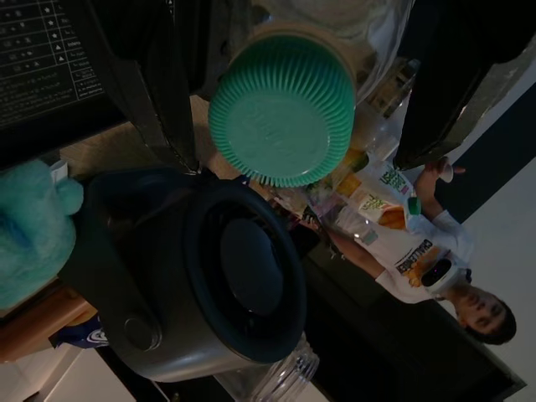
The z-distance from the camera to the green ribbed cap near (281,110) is 8.4 centimetres.
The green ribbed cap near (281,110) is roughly 3.8 centimetres across.
